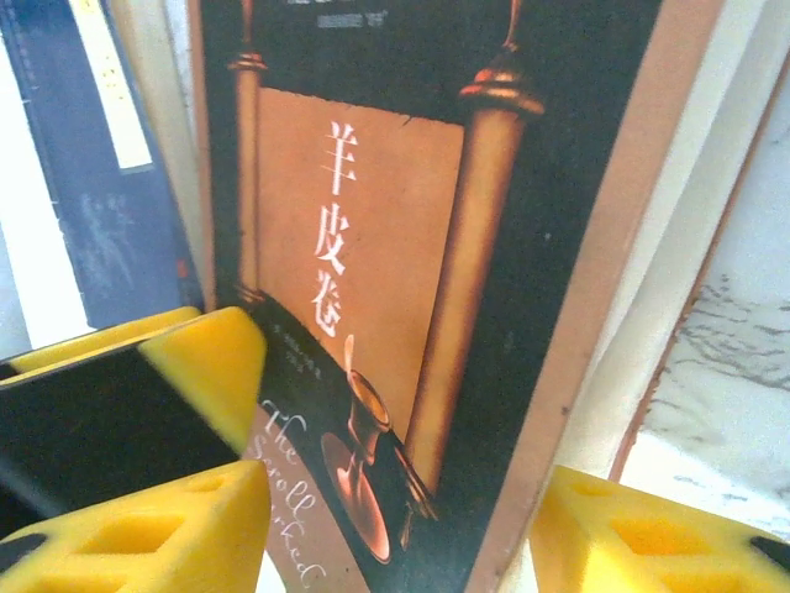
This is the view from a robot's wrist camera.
The photo places the cover at pixel (410,151) at a depth of 3.8 in.
The alignment correction needed for the cover at pixel (410,151) in the gripper's frame is 0.1 in to the right and 2.3 in up.
